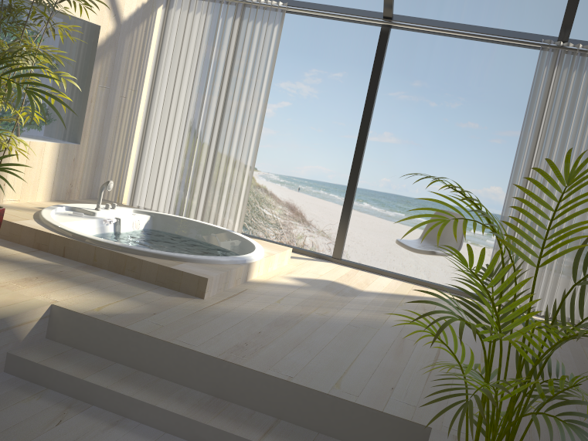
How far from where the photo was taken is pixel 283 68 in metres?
15.5

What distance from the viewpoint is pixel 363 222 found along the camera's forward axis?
1611 centimetres

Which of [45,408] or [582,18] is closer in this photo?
[45,408]

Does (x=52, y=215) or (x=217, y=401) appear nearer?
(x=217, y=401)

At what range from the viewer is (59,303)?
3299 millimetres

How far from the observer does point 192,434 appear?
2788 mm

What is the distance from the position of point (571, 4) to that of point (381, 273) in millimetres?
2541

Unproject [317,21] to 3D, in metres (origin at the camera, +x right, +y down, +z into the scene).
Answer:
(0.55, -4.56, 15.49)

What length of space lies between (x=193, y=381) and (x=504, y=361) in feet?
6.14

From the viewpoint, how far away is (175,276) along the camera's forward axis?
3.97 meters

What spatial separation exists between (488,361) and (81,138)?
4.30 meters

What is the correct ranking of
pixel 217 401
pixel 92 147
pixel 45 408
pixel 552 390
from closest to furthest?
1. pixel 552 390
2. pixel 45 408
3. pixel 217 401
4. pixel 92 147

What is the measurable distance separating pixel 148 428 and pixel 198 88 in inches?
151

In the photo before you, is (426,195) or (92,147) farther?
(426,195)

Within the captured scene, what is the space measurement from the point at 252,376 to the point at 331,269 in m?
2.69

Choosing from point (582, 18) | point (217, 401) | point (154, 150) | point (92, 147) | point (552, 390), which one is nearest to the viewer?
point (552, 390)

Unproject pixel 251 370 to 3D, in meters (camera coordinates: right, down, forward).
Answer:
(-0.19, 0.65, 2.99)

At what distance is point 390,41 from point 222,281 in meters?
12.6

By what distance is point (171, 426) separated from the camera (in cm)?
281

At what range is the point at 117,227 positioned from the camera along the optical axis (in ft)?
17.1

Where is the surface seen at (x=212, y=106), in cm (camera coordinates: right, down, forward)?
(-73, -102, 606)

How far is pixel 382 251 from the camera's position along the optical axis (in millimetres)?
16133

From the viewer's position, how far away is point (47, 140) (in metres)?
5.17
